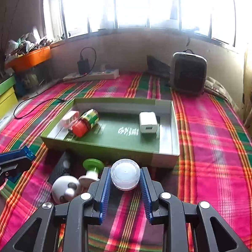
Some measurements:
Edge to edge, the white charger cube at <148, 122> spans 3.4 cm.
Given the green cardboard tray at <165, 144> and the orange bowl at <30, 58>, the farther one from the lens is the orange bowl.
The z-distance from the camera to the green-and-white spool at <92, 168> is 17.4 cm.
